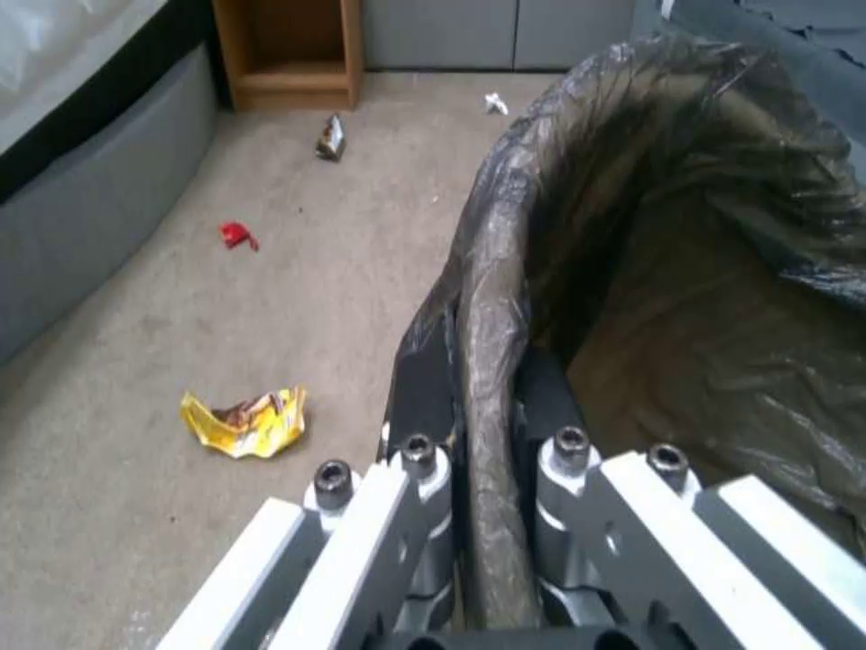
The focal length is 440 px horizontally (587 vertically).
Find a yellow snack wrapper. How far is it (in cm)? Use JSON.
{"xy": [262, 425], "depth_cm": 68.1}
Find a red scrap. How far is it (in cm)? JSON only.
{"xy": [235, 233], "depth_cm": 100.6}
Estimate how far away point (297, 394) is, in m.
0.702
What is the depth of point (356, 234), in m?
1.033
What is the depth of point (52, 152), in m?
0.764
